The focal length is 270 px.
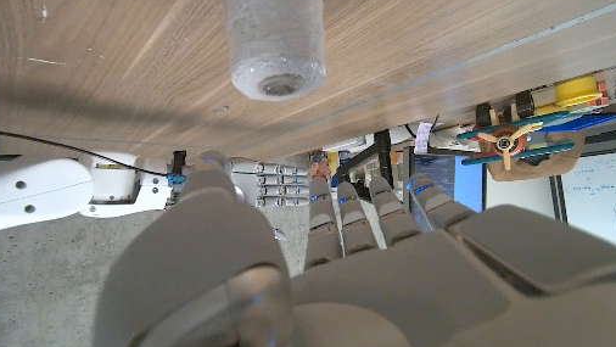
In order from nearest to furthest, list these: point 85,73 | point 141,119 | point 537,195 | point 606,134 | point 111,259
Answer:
point 85,73, point 141,119, point 111,259, point 606,134, point 537,195

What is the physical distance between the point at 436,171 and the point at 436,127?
9.63 inches

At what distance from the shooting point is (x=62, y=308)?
0.655 metres

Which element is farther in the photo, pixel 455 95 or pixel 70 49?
pixel 455 95

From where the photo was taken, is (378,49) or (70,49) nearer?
(70,49)

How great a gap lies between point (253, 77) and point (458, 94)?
0.521 metres

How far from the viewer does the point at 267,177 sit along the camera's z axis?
0.526 metres

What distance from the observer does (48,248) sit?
0.653m

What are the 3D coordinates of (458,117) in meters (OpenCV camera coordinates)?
(0.481, -0.163, 0.884)

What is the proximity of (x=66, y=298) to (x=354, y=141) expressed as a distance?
88.6 centimetres

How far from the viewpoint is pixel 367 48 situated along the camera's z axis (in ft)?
1.071

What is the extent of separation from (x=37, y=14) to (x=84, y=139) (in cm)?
40.5

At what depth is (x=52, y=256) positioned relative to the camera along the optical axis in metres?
0.659

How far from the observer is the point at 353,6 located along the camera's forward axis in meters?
0.254

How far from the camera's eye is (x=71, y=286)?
0.674 m

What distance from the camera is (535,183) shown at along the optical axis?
1.830 metres

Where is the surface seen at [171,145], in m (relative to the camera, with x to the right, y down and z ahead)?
(-0.340, -0.063, 0.662)

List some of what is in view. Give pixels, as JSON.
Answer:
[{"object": "string spool", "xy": [272, 21]}]
